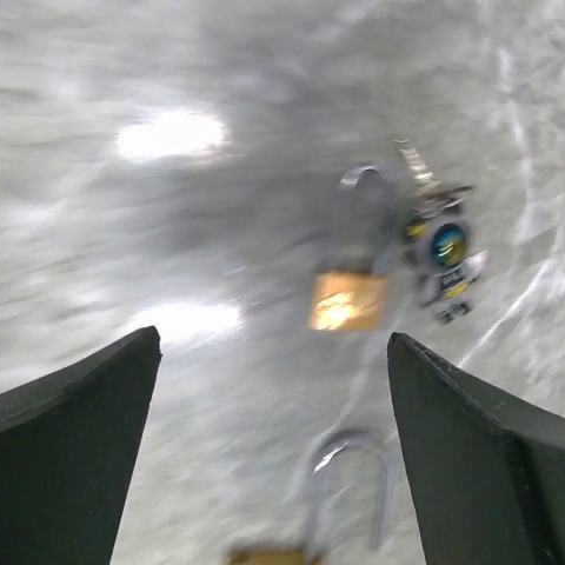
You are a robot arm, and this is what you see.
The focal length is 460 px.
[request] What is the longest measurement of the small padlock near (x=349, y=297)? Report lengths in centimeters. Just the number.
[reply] 7.4
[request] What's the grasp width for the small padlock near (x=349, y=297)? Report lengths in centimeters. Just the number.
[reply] 2.8
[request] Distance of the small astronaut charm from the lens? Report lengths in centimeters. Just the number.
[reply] 18.7
